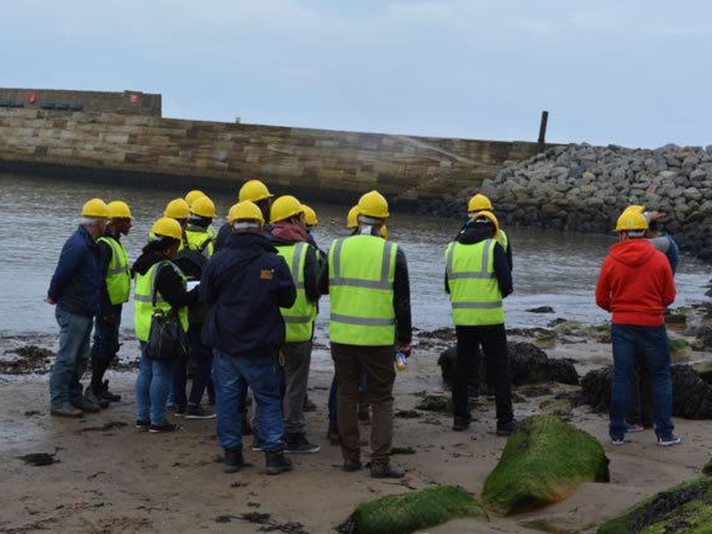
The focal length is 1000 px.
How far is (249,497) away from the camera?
645cm

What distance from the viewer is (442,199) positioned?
49575 millimetres

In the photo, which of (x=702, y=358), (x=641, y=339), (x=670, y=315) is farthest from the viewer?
(x=670, y=315)

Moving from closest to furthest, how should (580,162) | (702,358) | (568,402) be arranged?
(568,402) → (702,358) → (580,162)

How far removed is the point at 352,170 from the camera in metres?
51.1

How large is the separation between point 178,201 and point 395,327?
3.15 m

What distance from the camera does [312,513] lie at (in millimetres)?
6113

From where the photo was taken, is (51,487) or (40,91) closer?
(51,487)

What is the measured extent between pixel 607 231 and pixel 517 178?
21.8 feet

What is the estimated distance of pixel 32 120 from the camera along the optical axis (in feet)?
196

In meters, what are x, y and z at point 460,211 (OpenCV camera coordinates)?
(4.97, -2.63, 47.42)

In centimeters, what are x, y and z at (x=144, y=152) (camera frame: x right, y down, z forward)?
(-1174, -638, 5568)

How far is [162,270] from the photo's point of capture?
803cm

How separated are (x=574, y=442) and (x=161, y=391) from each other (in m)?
3.38

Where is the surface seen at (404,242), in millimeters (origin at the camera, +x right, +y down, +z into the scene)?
(1626, -834, 33806)

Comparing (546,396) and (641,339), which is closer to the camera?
(641,339)

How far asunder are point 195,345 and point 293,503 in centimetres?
290

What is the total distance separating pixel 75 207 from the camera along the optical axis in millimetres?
39905

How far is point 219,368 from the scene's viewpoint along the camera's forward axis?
7.20m

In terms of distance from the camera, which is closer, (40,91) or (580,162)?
(580,162)

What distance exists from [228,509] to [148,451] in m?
1.65

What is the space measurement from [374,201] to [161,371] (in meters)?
2.36

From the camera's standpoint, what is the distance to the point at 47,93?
2451 inches
